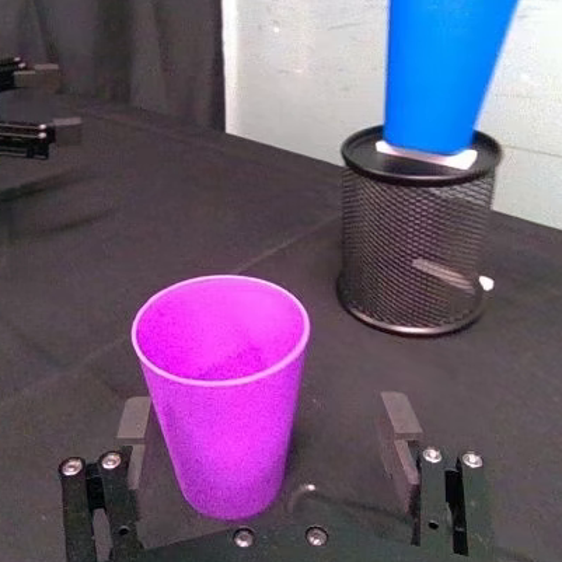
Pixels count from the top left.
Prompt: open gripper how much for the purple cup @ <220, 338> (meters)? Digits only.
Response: 0.053

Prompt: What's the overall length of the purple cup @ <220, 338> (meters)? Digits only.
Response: 0.091

